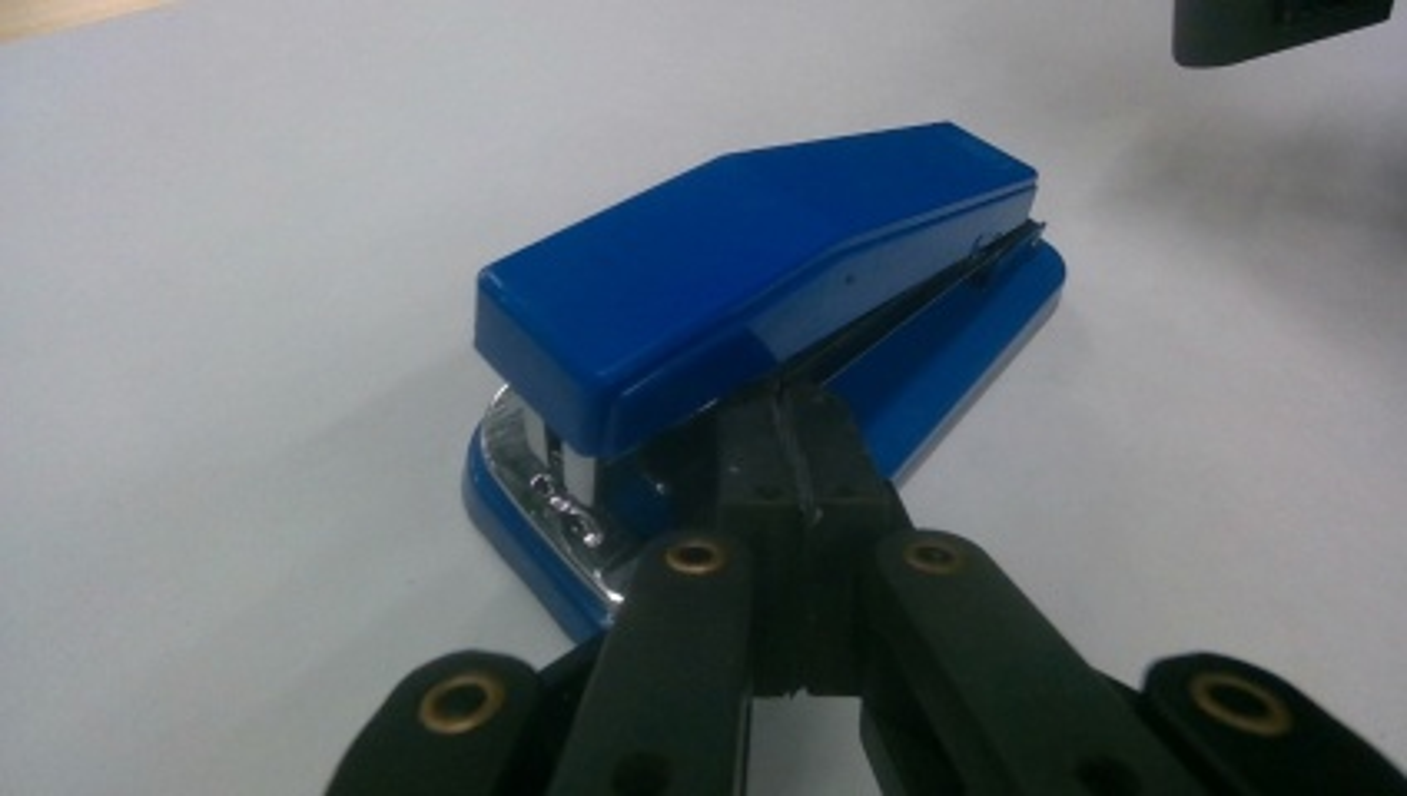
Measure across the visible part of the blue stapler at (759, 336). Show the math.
Real span ~ 11.2 cm
Edges: (466, 488), (1032, 196)
Apparent span = sqrt((1032 - 466)**2 + (488 - 196)**2) = 637 px
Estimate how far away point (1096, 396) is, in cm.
15.3
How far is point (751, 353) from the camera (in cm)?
7.9
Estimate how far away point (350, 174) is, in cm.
17.3
